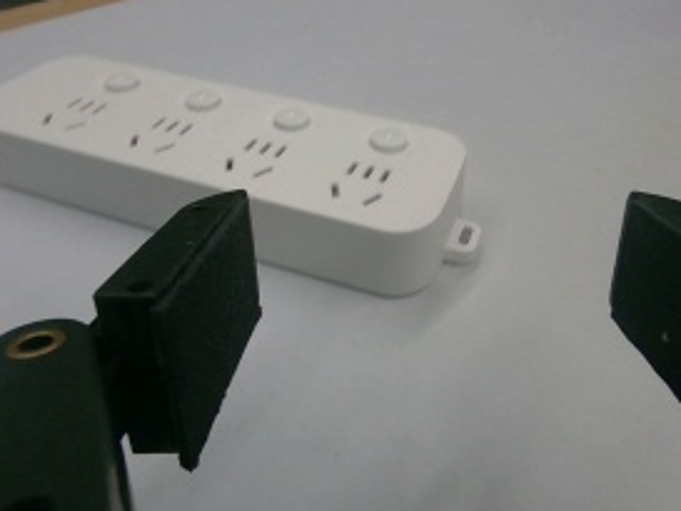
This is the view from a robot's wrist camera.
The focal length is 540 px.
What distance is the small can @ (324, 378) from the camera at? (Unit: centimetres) This photo doesn't show any small can.
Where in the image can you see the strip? (215, 165)
